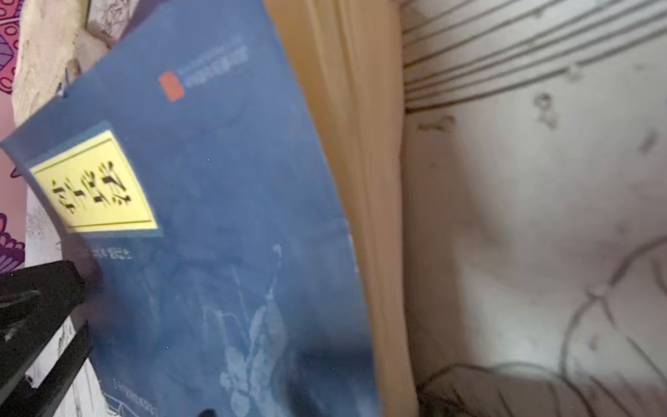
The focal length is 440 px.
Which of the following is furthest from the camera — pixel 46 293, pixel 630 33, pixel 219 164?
pixel 46 293

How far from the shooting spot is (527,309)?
8.5 centimetres

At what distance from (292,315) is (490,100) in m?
0.058

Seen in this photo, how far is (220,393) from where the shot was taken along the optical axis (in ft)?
0.411

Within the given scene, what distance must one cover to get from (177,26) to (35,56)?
1.219ft

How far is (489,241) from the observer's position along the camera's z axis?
0.295 feet

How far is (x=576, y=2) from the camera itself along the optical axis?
76 mm

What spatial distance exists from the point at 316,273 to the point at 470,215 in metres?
0.034

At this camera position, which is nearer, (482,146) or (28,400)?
(482,146)

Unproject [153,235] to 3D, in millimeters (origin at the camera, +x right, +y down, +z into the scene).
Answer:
(-54, 7, 129)

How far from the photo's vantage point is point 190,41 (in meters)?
0.085

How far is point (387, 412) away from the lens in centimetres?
8.5

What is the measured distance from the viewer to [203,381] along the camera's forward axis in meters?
0.131

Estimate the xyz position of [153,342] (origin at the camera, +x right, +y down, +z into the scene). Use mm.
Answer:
(-63, 43, 153)

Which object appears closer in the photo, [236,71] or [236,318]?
[236,71]

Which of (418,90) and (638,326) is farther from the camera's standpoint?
(418,90)

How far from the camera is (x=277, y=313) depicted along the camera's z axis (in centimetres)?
9.8

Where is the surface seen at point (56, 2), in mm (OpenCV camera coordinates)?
(-204, -142, 309)

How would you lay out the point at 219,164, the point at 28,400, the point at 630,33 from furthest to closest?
the point at 28,400 > the point at 219,164 > the point at 630,33

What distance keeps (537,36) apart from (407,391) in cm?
6.8

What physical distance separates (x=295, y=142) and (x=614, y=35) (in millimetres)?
56

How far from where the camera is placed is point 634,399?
0.073 metres

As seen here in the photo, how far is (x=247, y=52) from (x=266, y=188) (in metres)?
0.025
